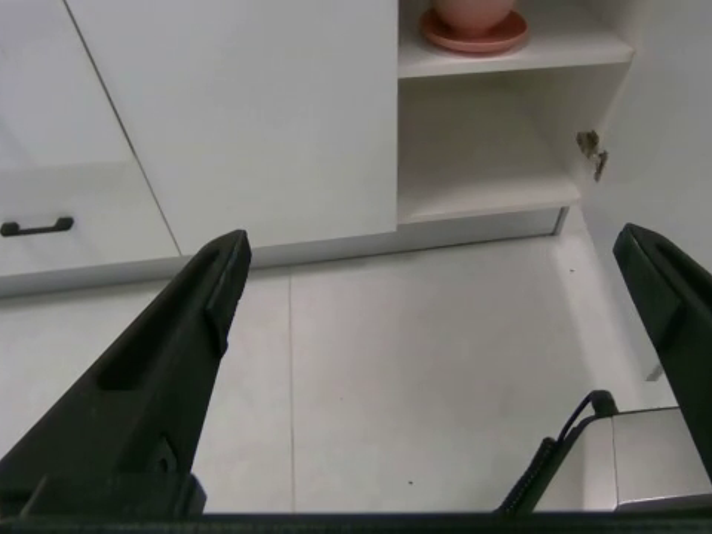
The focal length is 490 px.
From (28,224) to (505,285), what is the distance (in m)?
0.811

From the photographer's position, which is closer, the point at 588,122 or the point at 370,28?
the point at 370,28

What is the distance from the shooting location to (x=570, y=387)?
777 mm

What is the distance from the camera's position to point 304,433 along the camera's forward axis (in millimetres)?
755

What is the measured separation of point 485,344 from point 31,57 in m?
0.758

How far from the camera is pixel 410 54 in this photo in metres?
0.723

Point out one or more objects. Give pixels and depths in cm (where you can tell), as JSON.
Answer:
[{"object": "bowl", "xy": [470, 12]}, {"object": "floor", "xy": [419, 387], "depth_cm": 79.5}]

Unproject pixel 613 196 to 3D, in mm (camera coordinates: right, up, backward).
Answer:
(460, 125, -832)

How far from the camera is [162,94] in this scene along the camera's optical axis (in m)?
0.686

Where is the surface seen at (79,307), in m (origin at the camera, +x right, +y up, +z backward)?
(-0.507, -0.076, -0.960)

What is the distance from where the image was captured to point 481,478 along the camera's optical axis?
2.268ft

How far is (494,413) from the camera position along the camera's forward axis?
2.480 ft

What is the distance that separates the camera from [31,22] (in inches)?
24.04

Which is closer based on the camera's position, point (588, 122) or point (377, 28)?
point (377, 28)

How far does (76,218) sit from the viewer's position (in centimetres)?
82.3

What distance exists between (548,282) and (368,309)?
351 millimetres

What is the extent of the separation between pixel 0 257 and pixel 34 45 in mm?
399
